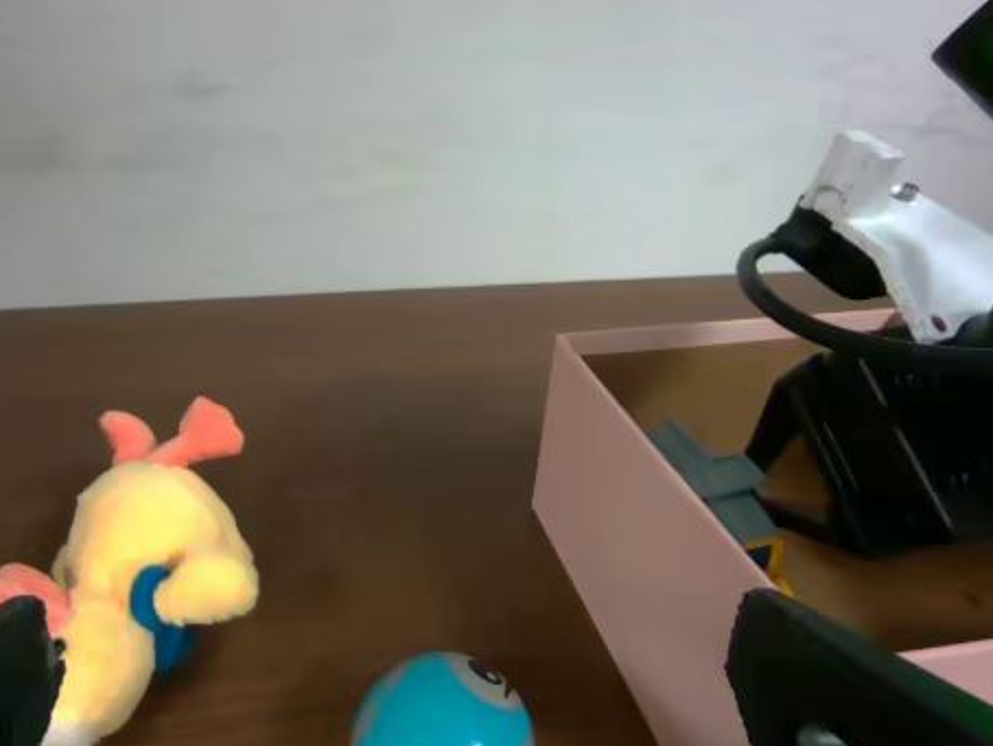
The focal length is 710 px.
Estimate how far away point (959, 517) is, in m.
0.20
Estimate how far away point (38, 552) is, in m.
0.35
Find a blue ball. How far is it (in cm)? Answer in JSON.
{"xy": [445, 718], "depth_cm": 20.7}
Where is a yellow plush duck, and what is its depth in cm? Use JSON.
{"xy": [152, 565], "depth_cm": 26.8}
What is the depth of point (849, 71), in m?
0.62
